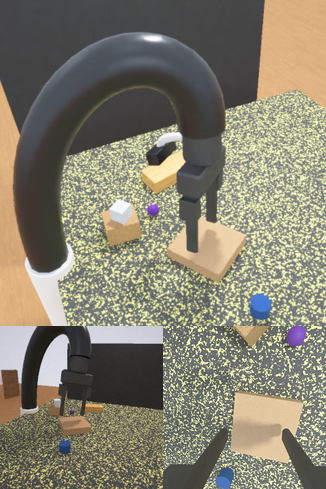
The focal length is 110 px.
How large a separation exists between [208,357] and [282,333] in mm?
128

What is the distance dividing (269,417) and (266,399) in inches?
1.13

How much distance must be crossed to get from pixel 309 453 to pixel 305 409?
8.7 centimetres

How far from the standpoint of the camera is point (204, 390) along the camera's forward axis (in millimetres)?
216

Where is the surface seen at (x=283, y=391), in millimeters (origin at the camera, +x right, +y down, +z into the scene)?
(67, -26, 182)

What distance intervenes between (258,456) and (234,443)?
0.048 m

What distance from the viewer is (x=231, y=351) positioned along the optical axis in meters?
0.186

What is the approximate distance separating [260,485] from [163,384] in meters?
0.298

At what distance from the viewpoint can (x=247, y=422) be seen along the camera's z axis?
7.26 inches

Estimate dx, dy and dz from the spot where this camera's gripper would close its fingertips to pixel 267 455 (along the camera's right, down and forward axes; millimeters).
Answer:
(26, 46, 36)

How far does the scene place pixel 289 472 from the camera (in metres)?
0.219

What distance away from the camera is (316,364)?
6.27 inches

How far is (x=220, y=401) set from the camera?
21.4cm

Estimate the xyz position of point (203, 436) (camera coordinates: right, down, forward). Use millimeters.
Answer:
(-89, 63, 246)

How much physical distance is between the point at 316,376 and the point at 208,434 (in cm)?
23.2

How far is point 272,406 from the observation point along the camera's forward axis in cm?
16.7

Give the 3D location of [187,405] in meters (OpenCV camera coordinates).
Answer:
(-0.115, -0.004, 0.234)

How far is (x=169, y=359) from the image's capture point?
21.7 centimetres

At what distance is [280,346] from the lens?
0.166 metres
